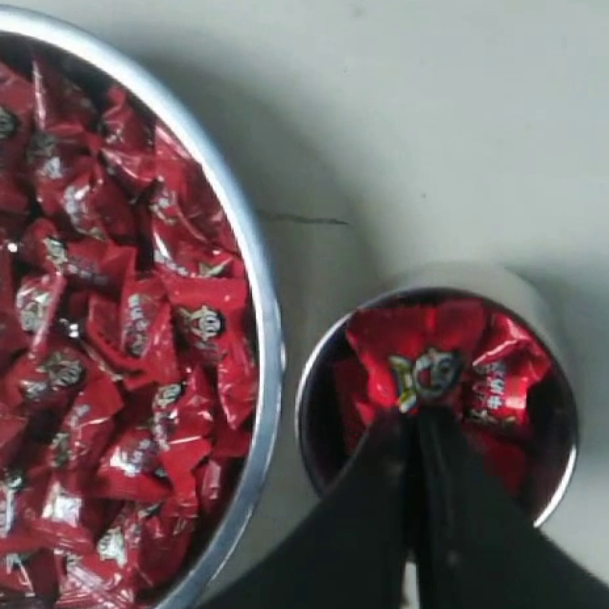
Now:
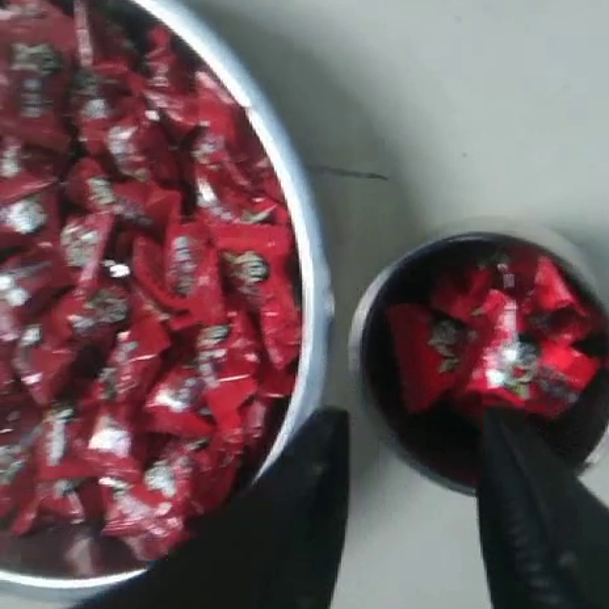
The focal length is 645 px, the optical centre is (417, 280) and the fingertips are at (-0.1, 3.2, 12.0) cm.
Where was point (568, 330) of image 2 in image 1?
[524, 372]
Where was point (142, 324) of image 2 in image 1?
[95, 387]
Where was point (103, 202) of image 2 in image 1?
[57, 263]
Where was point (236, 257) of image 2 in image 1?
[192, 313]
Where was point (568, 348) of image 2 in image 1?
[523, 391]
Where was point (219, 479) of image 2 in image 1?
[172, 547]
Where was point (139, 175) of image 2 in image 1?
[95, 233]
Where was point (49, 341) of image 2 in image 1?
[2, 407]
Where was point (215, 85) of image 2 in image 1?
[172, 140]
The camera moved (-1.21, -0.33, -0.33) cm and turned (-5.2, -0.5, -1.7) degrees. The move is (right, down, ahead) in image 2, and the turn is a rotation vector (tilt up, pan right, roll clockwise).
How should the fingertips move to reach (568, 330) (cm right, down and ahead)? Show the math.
Match in image 1: (524, 372)
Lens distortion: small
Without the rotation = (524, 372) rotated by (5.2, 0.5, 1.7) degrees = (527, 316)
Disparity in x = 527 - 568 = -41 px
Pixels from centre = 527 - 417 = 110 px
Depth = (focal length * move right - pixels from centre * move ahead) / disparity = (645 * (-1.21) - 110 * (-0.33)) / (-41) = (-780.45 - (-36.3)) / (-41) = -744.15 / (-41) = 18.1 cm
Right of the camera = (x - centre x) * depth / focal length = (568 - 417) * 18.1 / 645 = 4.2 cm
Down from the camera = (y - centre y) * depth / focal length = (330 - 280) * 18.1 / 645 = 1.4 cm
From the fingertips = (right, down, depth) - fingertips = (4.2, 1.4, 18.1) - (-0.1, 3.2, 12.0) = (4.3, -1.8, 6.1) cm
Between the fingers? no
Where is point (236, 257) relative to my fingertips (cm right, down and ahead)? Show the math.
Match in image 1: (192, 313)
Lens distortion: small
Without the rotation = (192, 313) rotated by (5.2, 0.5, 1.7) degrees = (198, 248)
Disparity in x = 198 - 236 = -38 px
Pixels from centre = 198 - 417 = -219 px
Depth = (focal length * move right - pixels from centre * move ahead) / disparity = (645 * (-1.21) - (-219) * (-0.33)) / (-38) = (-780.45 - 72.27) / (-38) = -852.72 / (-38) = 22.4 cm
Right of the camera = (x - centre x) * depth / focal length = (236 - 417) * 22.4 / 645 = -6.3 cm
Down from the camera = (y - centre y) * depth / focal length = (257 - 280) * 22.4 / 645 = -0.8 cm
From the fingertips = (right, down, depth) - fingertips = (-6.3, -0.8, 22.4) - (-0.1, 3.2, 12.0) = (-6.2, -4.0, 10.4) cm
Between the fingers? no
